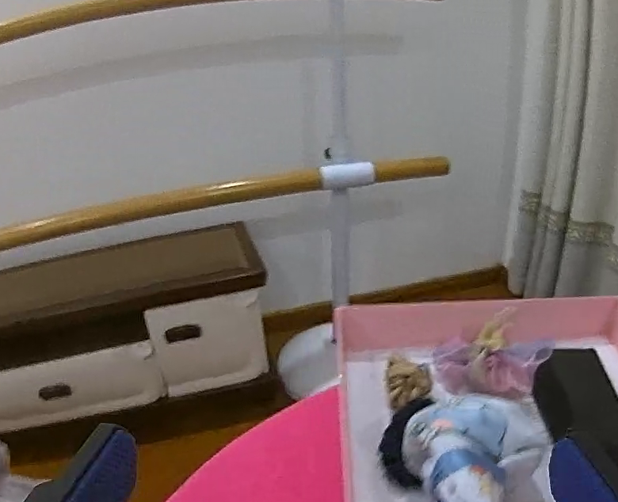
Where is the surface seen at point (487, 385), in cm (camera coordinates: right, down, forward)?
(14.1, 10.6, 36.9)

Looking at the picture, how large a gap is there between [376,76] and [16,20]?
0.963 m

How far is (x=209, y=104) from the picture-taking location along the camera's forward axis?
1268 mm

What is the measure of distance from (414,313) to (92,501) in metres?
0.375

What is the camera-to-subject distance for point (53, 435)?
1267 millimetres

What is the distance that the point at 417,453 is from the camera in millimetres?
286

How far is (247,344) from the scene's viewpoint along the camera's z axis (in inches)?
50.32

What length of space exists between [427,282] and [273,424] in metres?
1.454

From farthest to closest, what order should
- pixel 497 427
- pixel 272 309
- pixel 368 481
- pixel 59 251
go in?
pixel 272 309
pixel 59 251
pixel 368 481
pixel 497 427

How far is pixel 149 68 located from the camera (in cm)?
118.0

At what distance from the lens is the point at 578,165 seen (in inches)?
48.77

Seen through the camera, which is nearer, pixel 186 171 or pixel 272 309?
pixel 186 171

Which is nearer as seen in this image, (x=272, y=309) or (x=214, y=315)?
(x=214, y=315)

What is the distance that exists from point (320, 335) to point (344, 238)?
374 mm

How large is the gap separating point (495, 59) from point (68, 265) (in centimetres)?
140.3

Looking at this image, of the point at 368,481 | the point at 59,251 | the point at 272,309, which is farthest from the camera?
the point at 272,309

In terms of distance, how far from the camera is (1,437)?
47.71 inches

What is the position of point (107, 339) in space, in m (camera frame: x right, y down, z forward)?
(-0.504, 0.211, 1.156)

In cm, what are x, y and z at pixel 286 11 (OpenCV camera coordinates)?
(-6.8, -62.7, 120.0)

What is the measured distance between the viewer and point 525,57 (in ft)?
4.737

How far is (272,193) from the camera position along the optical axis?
111.8cm

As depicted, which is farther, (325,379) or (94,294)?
(325,379)

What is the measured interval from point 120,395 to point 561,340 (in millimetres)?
1128
